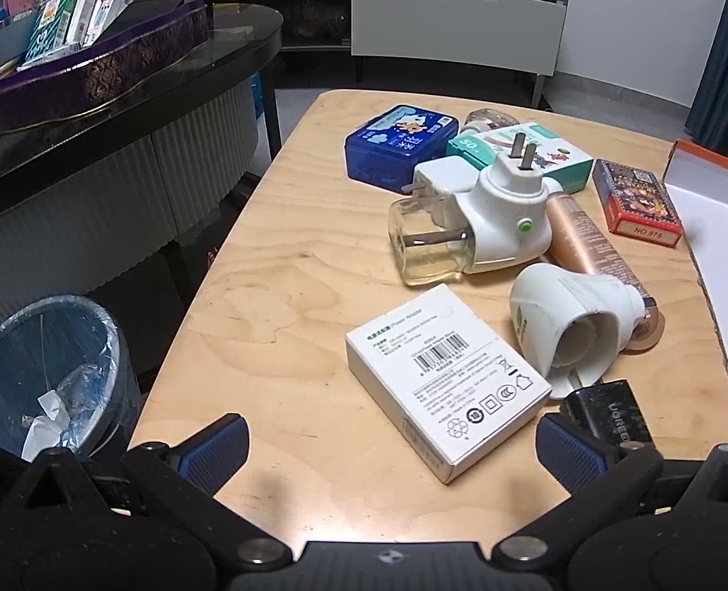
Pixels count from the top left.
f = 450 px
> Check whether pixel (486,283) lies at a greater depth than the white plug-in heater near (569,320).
yes
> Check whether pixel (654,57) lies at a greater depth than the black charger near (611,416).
yes
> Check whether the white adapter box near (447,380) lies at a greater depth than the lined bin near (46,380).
no
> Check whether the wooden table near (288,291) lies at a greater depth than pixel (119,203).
no
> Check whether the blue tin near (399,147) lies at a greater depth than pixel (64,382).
no
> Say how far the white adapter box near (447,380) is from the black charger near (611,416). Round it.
roughly 7 cm
